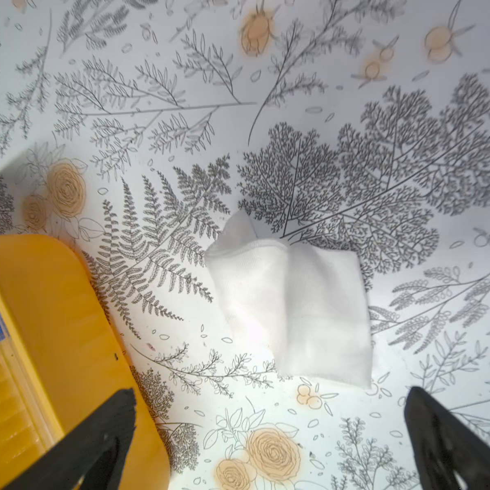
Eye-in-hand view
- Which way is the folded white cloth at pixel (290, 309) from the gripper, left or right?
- Right.
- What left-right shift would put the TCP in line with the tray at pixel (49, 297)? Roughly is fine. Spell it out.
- Left: fourteen centimetres.
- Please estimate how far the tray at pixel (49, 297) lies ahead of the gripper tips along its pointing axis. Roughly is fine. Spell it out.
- Eight centimetres.
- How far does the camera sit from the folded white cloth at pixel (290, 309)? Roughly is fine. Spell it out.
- Seventeen centimetres.
